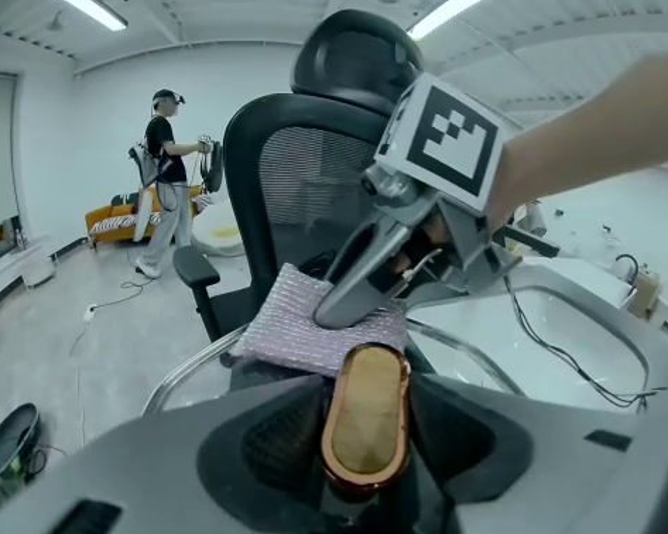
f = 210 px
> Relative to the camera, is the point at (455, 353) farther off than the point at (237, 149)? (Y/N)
N.
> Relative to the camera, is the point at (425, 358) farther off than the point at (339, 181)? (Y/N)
N.
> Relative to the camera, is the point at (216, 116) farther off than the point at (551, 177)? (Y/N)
Y.
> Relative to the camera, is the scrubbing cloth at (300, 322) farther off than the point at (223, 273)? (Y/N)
N.
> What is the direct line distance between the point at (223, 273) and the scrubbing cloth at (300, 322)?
Around 215.7 centimeters.
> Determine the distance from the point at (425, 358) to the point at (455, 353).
Around 3.5 centimeters.
